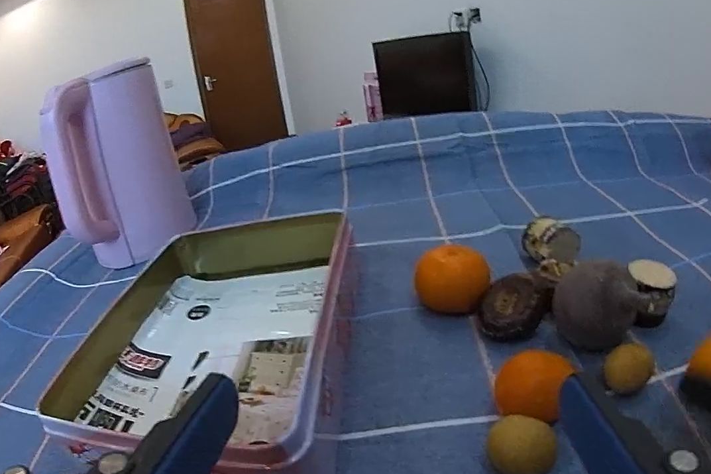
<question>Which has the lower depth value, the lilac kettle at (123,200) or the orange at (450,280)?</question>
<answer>orange</answer>
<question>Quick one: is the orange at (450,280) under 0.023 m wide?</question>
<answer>No</answer>
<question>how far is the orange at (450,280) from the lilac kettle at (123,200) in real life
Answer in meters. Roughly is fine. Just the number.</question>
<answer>0.34</answer>
